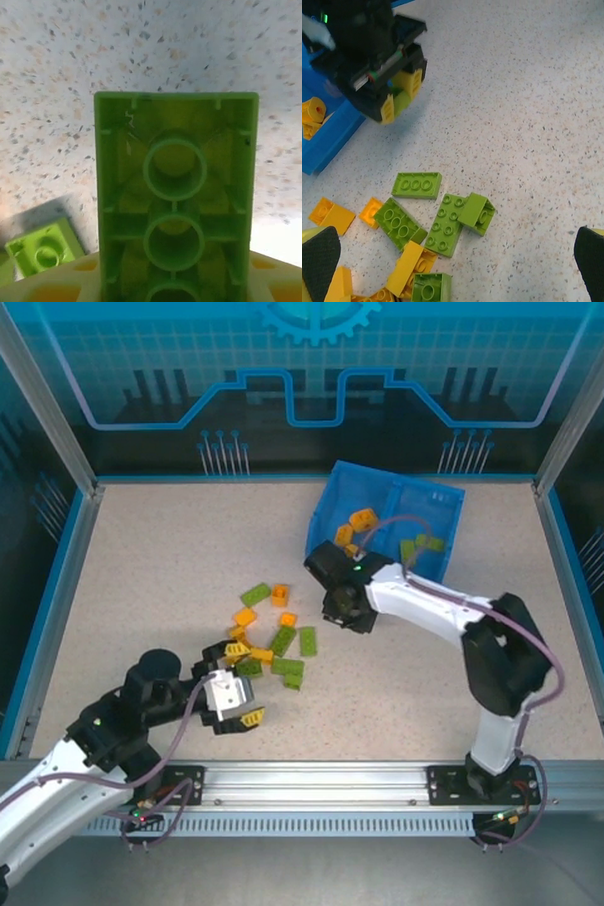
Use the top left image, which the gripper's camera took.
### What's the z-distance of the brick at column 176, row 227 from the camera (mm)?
83

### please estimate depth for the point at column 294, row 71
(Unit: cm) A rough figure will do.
14

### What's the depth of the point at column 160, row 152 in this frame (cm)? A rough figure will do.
8

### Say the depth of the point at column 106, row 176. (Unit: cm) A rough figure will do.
7

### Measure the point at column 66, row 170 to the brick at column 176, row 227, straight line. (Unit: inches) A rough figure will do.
4

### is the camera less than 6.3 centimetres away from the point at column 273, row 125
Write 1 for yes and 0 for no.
0

